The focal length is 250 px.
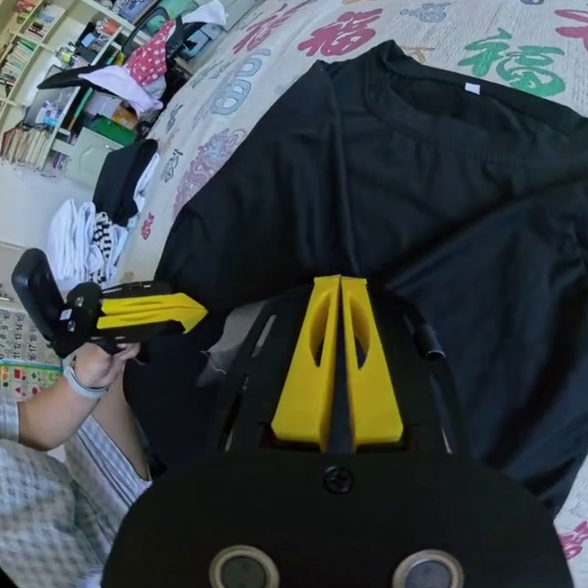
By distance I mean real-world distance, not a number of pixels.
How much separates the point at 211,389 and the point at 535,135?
366 millimetres

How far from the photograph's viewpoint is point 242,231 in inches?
9.92

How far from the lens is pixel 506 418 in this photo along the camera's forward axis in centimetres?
10.6

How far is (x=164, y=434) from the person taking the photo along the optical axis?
0.326 metres

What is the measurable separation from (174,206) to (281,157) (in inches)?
8.87

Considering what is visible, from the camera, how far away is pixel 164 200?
1.294ft

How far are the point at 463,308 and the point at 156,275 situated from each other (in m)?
0.373

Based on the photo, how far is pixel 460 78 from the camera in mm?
132

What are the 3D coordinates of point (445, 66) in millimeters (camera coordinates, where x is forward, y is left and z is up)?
(147, -130, 214)

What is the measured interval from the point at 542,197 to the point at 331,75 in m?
0.240

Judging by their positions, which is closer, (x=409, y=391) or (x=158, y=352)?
(x=409, y=391)

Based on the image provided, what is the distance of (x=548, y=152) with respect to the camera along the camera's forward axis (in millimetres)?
94

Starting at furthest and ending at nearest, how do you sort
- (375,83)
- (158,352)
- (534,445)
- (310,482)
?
(158,352), (375,83), (534,445), (310,482)

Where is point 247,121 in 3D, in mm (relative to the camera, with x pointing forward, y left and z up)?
(296, 72, 230)

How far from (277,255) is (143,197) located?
0.418 m

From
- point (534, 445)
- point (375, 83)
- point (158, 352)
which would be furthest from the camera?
point (158, 352)

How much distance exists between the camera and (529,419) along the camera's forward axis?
0.096 meters

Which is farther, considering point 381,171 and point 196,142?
point 196,142

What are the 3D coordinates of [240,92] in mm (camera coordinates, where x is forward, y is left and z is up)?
(322, 98, 310)

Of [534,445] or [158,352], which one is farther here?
[158,352]

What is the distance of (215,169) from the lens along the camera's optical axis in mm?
314

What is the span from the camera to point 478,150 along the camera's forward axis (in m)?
0.125

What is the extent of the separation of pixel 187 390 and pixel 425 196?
0.319 m
